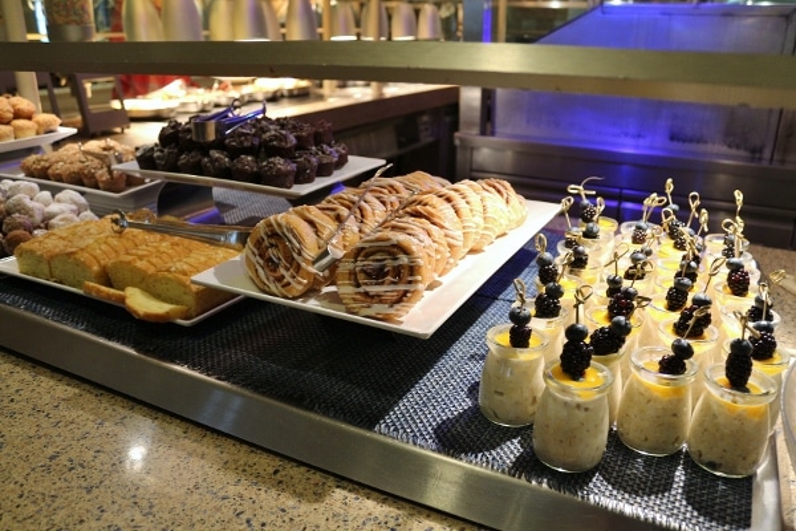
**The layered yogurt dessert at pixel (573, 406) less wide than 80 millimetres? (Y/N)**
Y

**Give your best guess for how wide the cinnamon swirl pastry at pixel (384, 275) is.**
approx. 98 millimetres

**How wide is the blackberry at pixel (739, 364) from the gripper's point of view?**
approx. 21 millimetres

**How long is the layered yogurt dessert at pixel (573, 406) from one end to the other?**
approx. 132 millimetres

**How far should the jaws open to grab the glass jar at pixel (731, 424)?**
approx. 61 millimetres

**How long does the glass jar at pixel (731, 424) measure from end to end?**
approx. 87 millimetres

